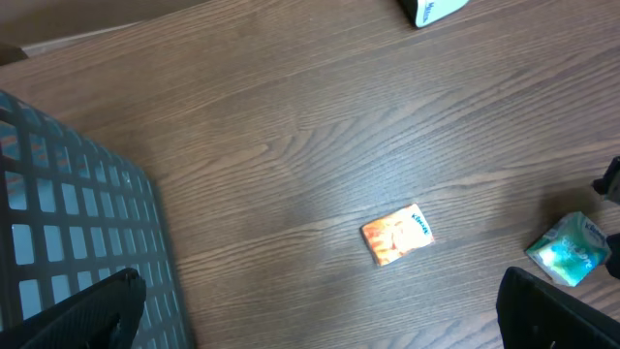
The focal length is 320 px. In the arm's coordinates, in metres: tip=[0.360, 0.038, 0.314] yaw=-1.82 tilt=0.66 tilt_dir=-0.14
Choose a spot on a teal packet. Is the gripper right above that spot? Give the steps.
Teal packet: at (572, 250)
Where the gripper would land: (331, 249)
Gap right in the image ≈ 0.265 m
Gap up in the image ≈ 0.001 m
Image right, in the arm's axes = (cos(yaw), sin(yaw)) = (cos(-1.82), sin(-1.82)) = (-0.247, -0.969)
Image up, in the arm's axes = (-sin(yaw), cos(yaw)) = (0.969, -0.247)
Move = gap right × image right + gap up × image up = 0.265 × (-0.247, -0.969) + 0.001 × (0.969, -0.247) = (-0.064, -0.257) m
Goal = tip + move = (0.360, 0.038) + (-0.064, -0.257) = (0.296, -0.219) m
Distance to move = √((-0.064)² + (-0.257)²) = 0.265 m
Lined up (within 0.02 m)? 0.265 ≥ 0.02, so no
